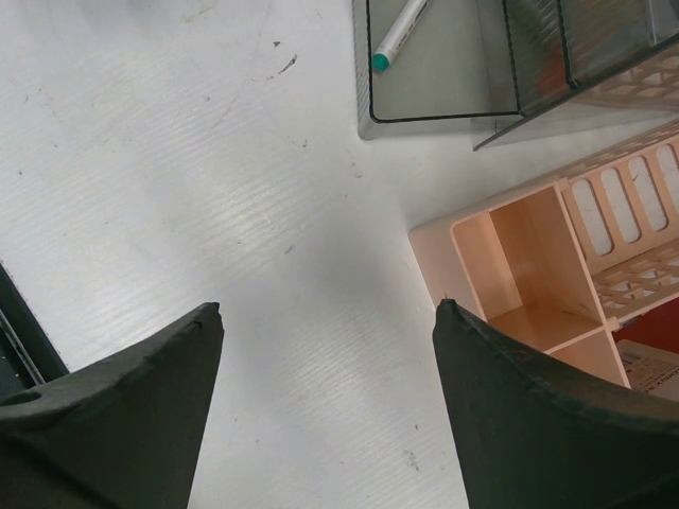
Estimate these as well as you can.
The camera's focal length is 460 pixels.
Q1. Using depth, how far is pixel 105,426 from the peach file rack located at 539,264? No need to be exact.
A1. Around 27 cm.

Q2. Tell me which of the peach file rack located at 539,264 and pixel 562,455 sits nearer to the lens.
A2. Pixel 562,455.

Q3. which is deeper pixel 102,334 or pixel 105,426
A3. Pixel 102,334.

Q4. Camera distance of pixel 484,208? No need to be exact.
A4. Around 24 cm.

Q5. Can you tell how far pixel 358,292 is from the camera? No need to be exact.
A5. Around 32 cm.

Q6. What distance is pixel 351,364 from the camera at? No need to be exact.
A6. Around 32 cm.

